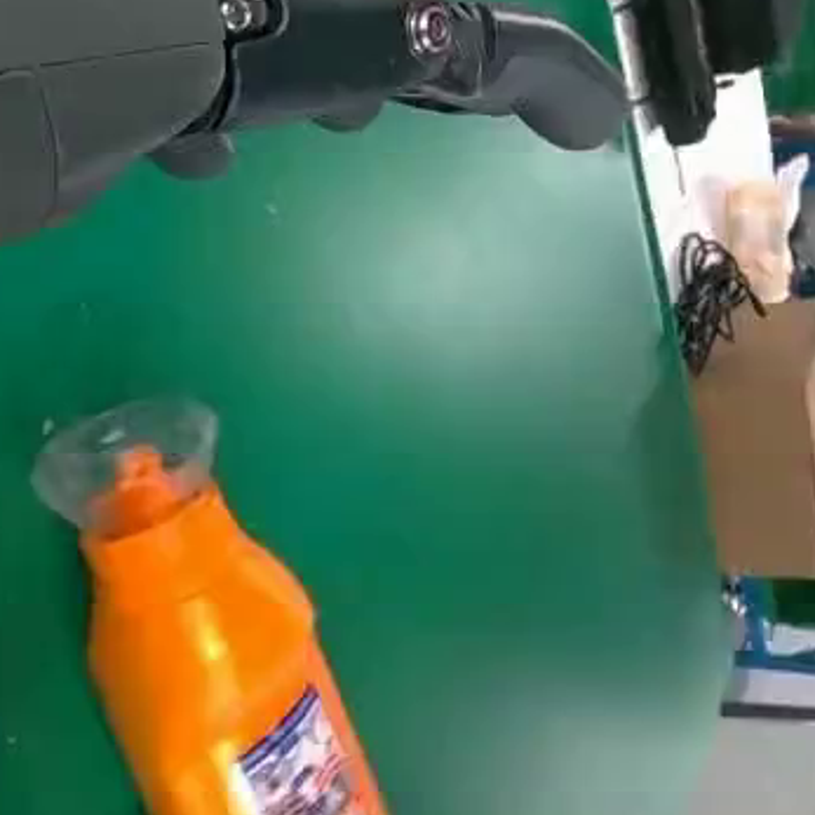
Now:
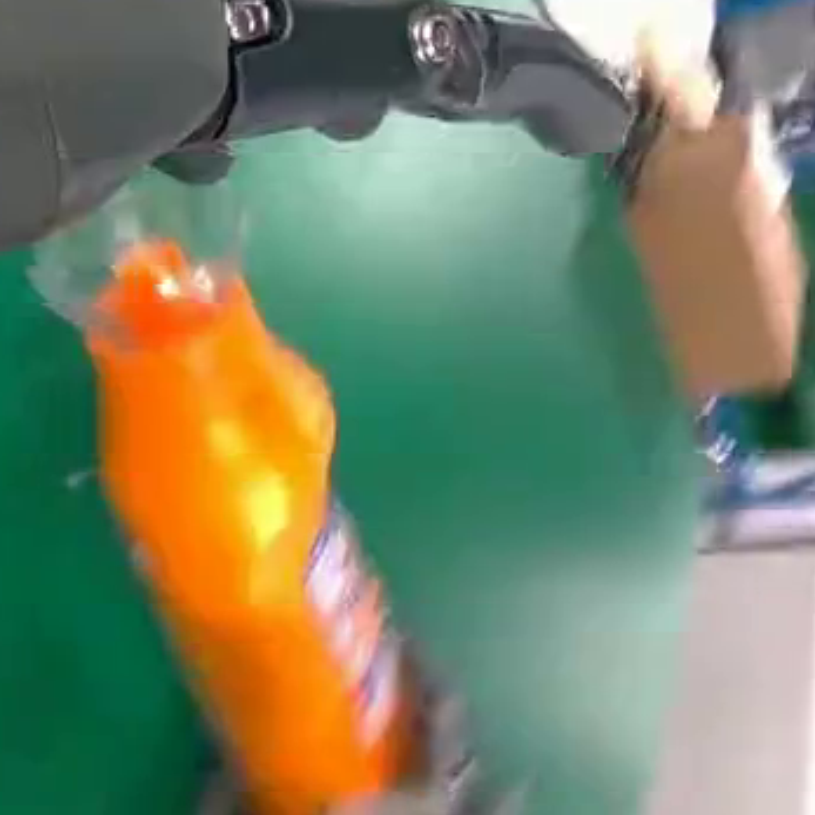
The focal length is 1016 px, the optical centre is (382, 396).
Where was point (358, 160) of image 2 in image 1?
[449, 309]
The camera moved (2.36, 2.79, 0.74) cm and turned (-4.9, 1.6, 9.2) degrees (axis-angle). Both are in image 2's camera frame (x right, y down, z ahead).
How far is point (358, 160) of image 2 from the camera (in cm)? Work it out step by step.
Same point in image 1: (449, 309)
Lens distortion: small
Corrected for the turn = (449, 309) rotated by (4.9, -1.6, -9.2) degrees = (399, 214)
Disparity in y = 214 - 160 = 54 px
Pixels from centre = 214 - 396 = -182 px
Depth = (focal length · move down - pixels from centre · move ahead) / disparity = (1016 · 2.79 - (-182) · 0.74) / 54 = (2834.64 - (-134.68)) / 54 = 2969.32 / 54 = 55.0 cm
